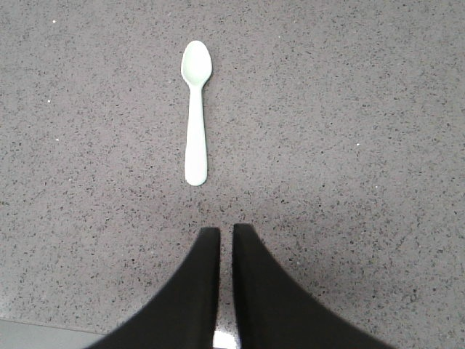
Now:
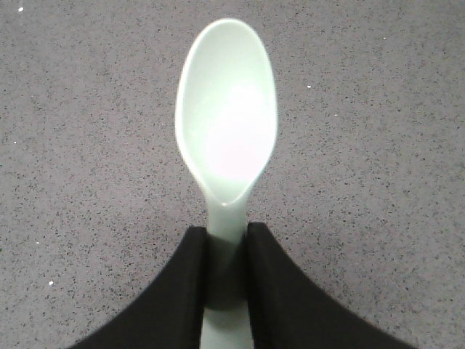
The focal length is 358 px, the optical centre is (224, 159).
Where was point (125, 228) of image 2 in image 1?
[148, 132]
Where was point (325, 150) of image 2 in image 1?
[373, 63]
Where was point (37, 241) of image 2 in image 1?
[58, 139]
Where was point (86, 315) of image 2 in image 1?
[104, 213]
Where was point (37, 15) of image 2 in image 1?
out of view
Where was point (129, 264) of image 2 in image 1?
[151, 167]
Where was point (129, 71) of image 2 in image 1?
out of view
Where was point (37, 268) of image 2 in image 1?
[57, 165]
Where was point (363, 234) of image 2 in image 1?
[409, 153]
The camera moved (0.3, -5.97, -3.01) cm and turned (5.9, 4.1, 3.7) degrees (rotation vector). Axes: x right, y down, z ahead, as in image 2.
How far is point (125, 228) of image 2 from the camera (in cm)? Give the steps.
Same point in image 1: (148, 132)
Lens distortion: small
With the camera's turn undone = (148, 132) rotated by (-5.9, -4.1, -3.7) degrees = (121, 175)
Parallax in y = 175 - 228 = -53 px
Pixels from centre = 175 - 159 = 16 px
Depth = (focal length · move down - pixels from centre · move ahead) / parallax = (358 · (-5.97) - 16 · (-3.01)) / (-53) = (-2137.26 - (-48.16)) / (-53) = -2089.1 / (-53) = 39.4 cm
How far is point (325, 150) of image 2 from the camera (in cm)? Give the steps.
Same point in image 1: (373, 63)
Lens distortion: small
With the camera's turn undone = (373, 63) rotated by (-5.9, -4.1, -3.7) degrees = (336, 95)
Parallax in y = 95 - 150 = -55 px
Pixels from centre = 95 - 159 = -64 px
Depth = (focal length · move down - pixels from centre · move ahead) / parallax = (358 · (-5.97) - (-64) · (-3.01)) / (-55) = (-2137.26 - 192.64) / (-55) = -2329.9 / (-55) = 42.4 cm
